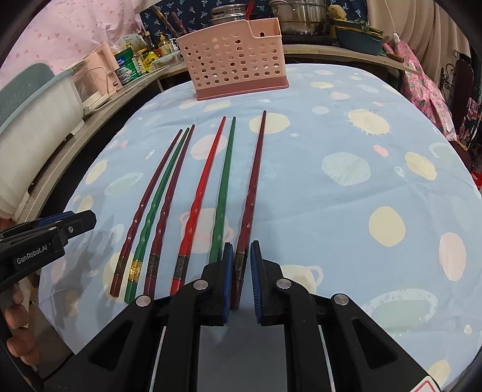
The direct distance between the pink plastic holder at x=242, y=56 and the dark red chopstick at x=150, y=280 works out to 348 mm.
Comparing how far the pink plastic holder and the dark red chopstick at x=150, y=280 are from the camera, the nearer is the dark red chopstick.
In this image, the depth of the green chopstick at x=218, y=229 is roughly 143 mm.
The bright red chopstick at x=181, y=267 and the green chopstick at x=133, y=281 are 50 mm apart.
